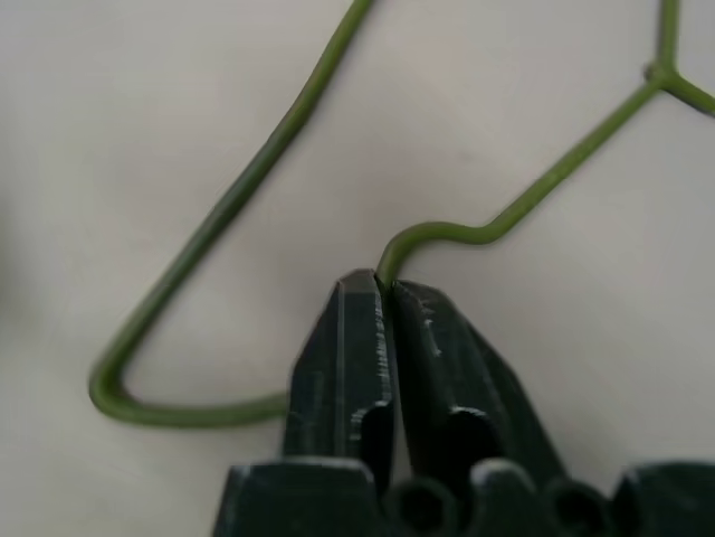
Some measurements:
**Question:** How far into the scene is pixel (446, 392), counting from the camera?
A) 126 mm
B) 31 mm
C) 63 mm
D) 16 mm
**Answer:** C)

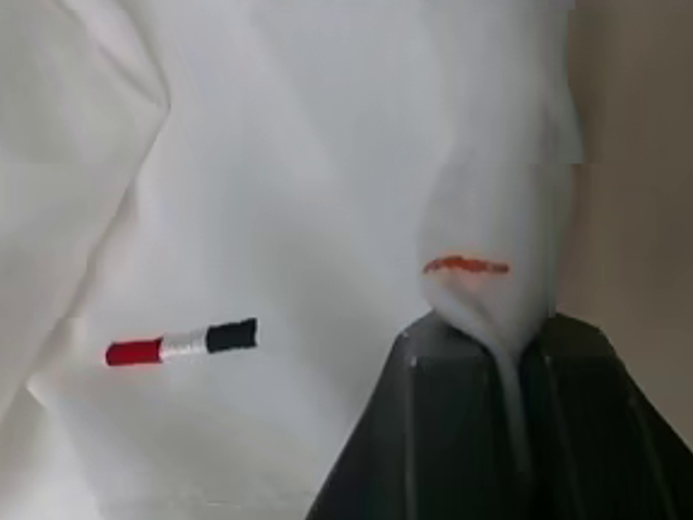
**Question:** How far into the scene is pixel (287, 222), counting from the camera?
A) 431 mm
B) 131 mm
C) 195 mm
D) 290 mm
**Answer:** B)

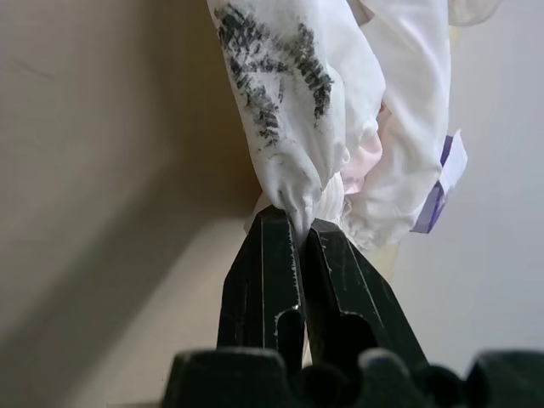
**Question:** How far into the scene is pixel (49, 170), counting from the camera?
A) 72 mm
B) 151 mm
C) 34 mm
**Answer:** A)

